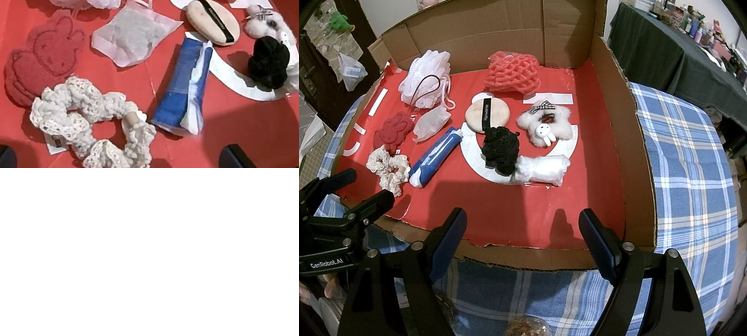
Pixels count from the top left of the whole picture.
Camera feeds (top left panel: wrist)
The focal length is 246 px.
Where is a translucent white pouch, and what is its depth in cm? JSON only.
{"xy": [134, 35], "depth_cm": 18.6}
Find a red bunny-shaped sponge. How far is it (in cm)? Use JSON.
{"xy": [42, 59], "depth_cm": 15.0}
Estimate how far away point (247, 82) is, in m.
0.19
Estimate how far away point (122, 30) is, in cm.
18.7
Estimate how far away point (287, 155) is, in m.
0.15
